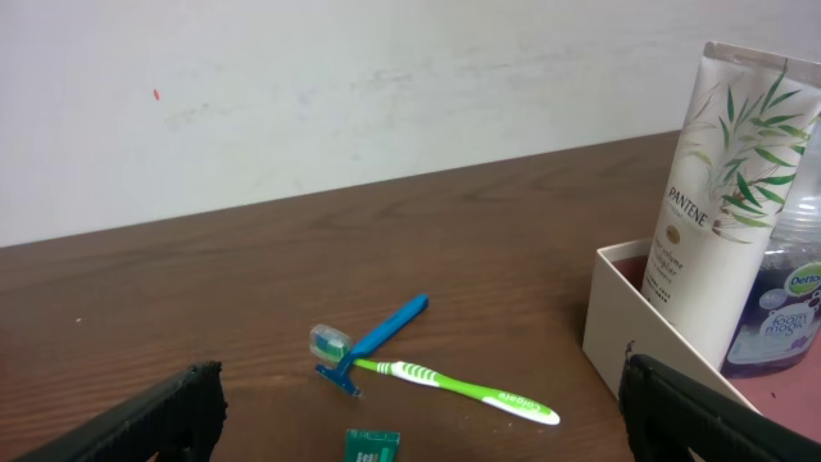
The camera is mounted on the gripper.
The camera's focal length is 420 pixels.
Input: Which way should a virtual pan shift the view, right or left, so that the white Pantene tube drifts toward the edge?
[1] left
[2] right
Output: 1
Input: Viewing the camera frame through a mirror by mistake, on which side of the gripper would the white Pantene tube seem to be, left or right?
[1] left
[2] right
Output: 1
